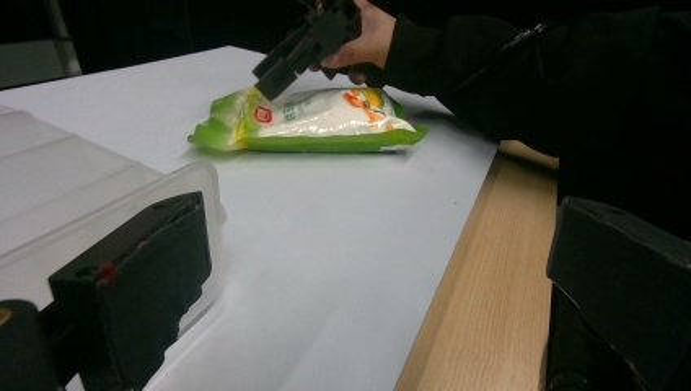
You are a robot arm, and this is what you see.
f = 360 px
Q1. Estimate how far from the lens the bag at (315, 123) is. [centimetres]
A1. Depth: 33.2 cm.

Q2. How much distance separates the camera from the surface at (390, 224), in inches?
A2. 10.5 in or so.

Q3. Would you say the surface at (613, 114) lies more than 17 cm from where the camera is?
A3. yes

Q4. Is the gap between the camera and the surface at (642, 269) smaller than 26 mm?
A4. no

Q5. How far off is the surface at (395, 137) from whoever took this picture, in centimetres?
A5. About 34.1 cm.

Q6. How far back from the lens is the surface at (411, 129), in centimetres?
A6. It's about 34.6 cm away.

